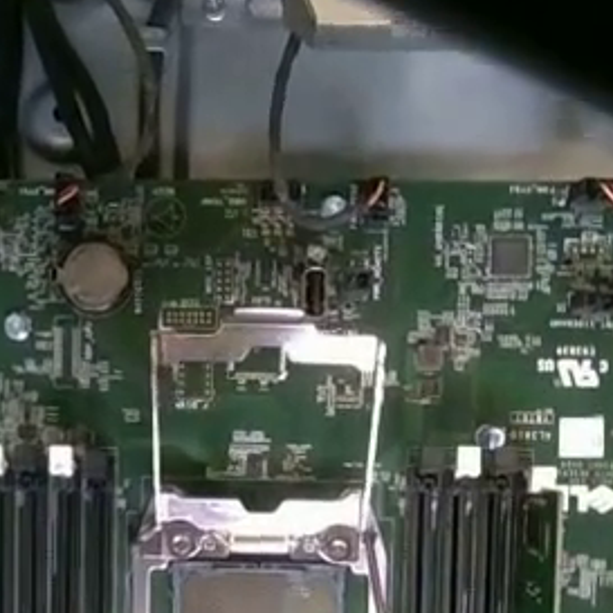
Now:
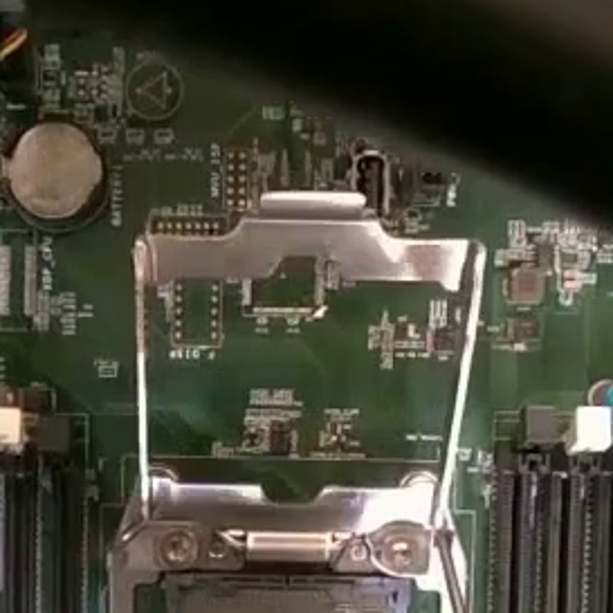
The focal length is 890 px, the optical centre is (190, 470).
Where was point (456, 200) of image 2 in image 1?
[380, 296]
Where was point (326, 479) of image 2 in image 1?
[286, 494]
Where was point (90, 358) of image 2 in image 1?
[119, 408]
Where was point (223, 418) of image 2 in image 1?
[213, 451]
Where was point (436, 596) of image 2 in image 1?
[365, 578]
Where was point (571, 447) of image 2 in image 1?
[455, 474]
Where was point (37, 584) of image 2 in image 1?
[80, 569]
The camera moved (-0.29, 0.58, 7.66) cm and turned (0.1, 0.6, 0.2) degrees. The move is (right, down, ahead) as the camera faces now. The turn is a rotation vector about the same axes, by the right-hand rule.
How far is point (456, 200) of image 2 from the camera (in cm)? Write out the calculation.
Same point in image 1: (380, 296)
Lens distortion: small
With the camera's turn undone = (380, 296) rotated by (-0.1, -0.6, -0.2) degrees = (370, 297)
Shift in y = 297 - 200 = 97 px
Pixels from centre = 297 - 470 = -173 px
Depth = (focal length * move down - pixels from centre * move ahead) / shift = (890 * 0.58 - (-173) * 7.66) / 97 = (516.2 - (-1325.18)) / 97 = 1841.38 / 97 = 19.0 cm
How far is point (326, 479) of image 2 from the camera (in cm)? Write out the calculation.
Same point in image 1: (286, 494)
Lens distortion: small
With the camera's turn undone = (286, 494) rotated by (-0.1, -0.6, -0.2) degrees = (277, 495)
Shift in x = 277 - 326 = -49 px
Pixels from centre = 277 - 190 = 87 px
Depth = (focal length * move right - pixels from centre * move ahead) / shift = (890 * (-0.29) - 87 * 7.66) / (-49) = (-258.1 - 666.42) / (-49) = -924.52 / (-49) = 18.9 cm
